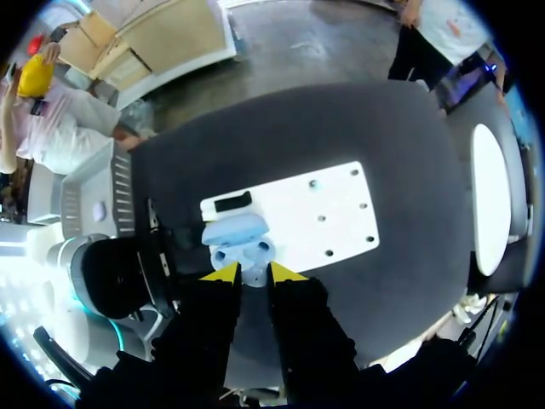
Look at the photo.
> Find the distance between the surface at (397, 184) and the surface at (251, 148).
286 millimetres
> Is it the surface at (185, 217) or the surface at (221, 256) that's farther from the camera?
the surface at (185, 217)
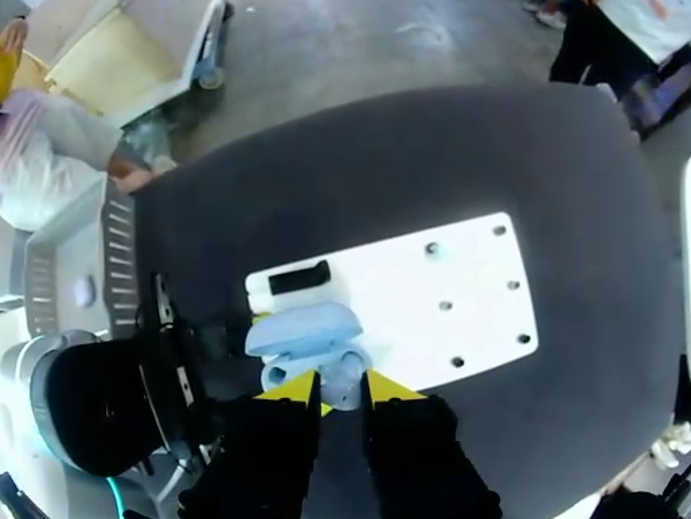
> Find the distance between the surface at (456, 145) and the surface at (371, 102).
116 millimetres
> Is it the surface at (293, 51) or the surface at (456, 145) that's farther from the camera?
the surface at (293, 51)
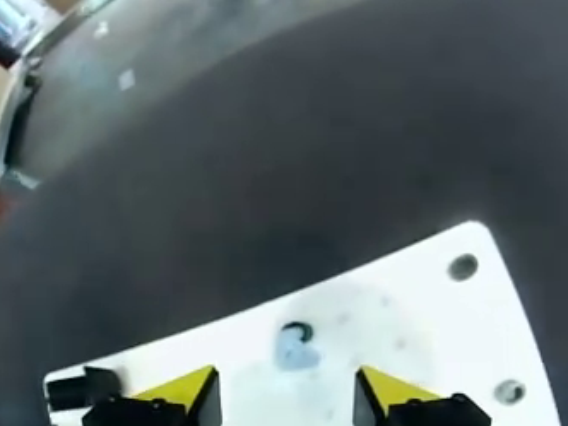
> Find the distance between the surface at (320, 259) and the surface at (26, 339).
253 millimetres
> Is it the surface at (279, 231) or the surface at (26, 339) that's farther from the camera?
the surface at (26, 339)
